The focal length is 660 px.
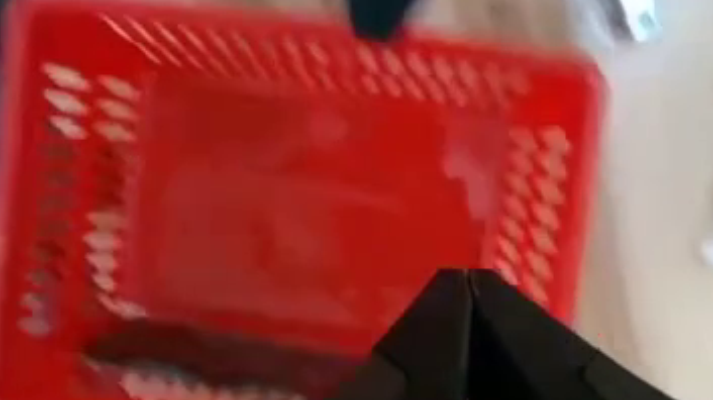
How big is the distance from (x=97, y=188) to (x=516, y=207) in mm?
135

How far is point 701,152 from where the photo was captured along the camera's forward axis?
0.708 ft

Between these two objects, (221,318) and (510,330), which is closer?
(510,330)

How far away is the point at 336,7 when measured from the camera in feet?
0.72

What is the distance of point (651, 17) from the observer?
21.1 cm

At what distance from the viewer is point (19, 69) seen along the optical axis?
17.5 cm

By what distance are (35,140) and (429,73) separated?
11.2 cm

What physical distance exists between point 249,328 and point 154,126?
0.07 metres

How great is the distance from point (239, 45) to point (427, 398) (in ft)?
0.48

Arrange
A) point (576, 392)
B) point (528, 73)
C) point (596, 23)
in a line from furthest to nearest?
1. point (596, 23)
2. point (528, 73)
3. point (576, 392)

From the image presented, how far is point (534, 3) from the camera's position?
216 millimetres

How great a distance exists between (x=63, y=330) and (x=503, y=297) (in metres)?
0.16

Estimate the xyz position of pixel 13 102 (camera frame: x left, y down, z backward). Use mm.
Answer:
(88, -25, -175)

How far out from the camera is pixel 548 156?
203mm

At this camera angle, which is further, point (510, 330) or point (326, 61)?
point (326, 61)

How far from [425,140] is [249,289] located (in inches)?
3.08

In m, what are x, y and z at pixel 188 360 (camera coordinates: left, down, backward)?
(0.053, 0.051, -0.214)

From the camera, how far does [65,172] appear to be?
199 mm

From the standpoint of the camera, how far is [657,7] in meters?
0.21

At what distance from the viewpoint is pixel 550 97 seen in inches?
7.59

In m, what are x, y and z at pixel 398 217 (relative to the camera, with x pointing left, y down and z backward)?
(-0.015, 0.006, -0.222)

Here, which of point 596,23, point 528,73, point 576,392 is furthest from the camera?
point 596,23

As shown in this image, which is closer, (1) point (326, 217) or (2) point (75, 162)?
(2) point (75, 162)
